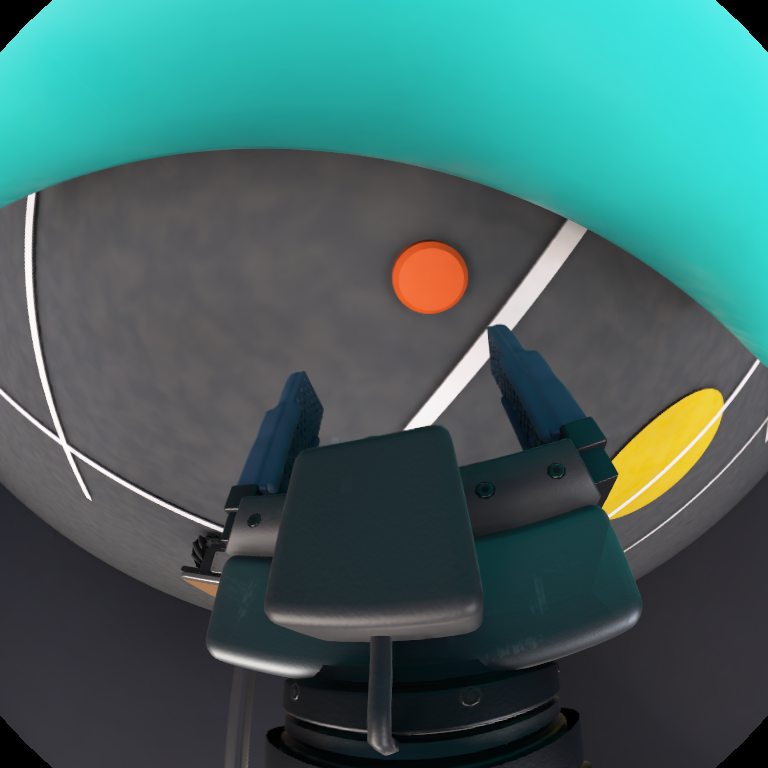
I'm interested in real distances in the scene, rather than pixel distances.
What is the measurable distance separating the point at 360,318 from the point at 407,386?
9.9 cm

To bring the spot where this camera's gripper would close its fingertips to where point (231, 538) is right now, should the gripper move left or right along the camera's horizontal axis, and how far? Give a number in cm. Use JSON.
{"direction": "left", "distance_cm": 5.0}

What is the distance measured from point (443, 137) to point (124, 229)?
0.355 metres

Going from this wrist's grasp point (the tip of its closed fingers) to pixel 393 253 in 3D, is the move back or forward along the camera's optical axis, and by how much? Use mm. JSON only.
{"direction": "forward", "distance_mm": 106}

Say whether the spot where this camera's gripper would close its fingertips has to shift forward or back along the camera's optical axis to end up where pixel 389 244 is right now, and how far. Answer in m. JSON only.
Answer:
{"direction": "forward", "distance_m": 0.101}

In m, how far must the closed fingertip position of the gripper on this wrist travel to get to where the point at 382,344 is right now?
0.166

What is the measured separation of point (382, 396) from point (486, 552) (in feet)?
1.017

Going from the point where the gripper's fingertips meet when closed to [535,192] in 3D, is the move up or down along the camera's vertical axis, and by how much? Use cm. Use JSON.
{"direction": "up", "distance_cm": 7.5}

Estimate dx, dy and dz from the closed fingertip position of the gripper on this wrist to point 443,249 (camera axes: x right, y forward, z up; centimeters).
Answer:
(4.4, 8.7, 11.0)

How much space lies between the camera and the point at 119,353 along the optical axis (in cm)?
31.5

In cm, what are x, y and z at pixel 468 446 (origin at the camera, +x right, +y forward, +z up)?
(11.9, 41.4, -8.8)

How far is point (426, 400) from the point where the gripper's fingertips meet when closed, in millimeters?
213

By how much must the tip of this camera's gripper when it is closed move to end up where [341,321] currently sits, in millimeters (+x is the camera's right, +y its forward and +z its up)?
(-51, 146, 56)

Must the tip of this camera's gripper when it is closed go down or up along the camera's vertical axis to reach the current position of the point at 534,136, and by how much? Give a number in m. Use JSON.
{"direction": "up", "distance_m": 0.066}

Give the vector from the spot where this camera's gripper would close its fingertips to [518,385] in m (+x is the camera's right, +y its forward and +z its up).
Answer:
(0.041, -0.054, -0.008)

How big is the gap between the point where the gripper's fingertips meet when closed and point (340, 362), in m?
0.184

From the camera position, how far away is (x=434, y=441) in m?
0.052

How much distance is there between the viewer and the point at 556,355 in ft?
1.074

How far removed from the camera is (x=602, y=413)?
0.386 metres

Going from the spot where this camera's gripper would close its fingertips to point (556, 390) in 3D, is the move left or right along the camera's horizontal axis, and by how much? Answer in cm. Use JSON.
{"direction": "right", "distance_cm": 5.2}
